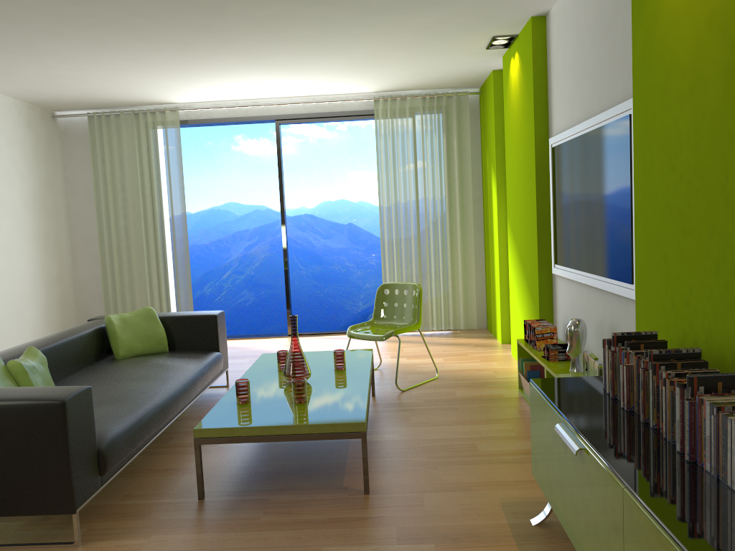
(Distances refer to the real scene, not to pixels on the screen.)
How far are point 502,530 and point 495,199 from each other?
4106 mm

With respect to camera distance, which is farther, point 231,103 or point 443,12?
point 231,103

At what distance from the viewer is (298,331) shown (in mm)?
13441

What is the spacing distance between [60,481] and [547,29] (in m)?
4.01

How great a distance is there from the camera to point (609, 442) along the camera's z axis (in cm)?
191

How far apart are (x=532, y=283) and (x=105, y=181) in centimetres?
483

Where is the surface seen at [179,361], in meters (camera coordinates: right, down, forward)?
(-1.29, 0.59, 4.37)

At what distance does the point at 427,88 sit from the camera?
675 cm

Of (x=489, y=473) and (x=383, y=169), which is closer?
(x=489, y=473)

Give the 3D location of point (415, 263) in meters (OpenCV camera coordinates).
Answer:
(0.52, -0.13, 6.96)

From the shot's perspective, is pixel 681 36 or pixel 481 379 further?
pixel 481 379

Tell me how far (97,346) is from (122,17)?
7.26 ft

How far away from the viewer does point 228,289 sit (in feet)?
43.0

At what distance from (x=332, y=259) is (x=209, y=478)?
33.4 feet

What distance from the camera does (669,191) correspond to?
2.42m

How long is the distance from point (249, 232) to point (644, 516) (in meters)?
12.2

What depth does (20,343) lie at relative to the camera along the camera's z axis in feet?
20.1

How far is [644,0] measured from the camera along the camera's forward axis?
2.56 metres

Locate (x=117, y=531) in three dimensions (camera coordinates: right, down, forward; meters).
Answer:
(-1.07, 1.10, 2.73)

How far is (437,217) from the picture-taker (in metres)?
6.96

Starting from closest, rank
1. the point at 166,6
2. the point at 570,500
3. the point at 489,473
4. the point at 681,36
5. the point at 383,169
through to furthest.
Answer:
the point at 570,500 < the point at 681,36 < the point at 489,473 < the point at 166,6 < the point at 383,169

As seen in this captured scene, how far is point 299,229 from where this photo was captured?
1327 centimetres

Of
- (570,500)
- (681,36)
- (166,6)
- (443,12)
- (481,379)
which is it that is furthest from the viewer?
(481,379)
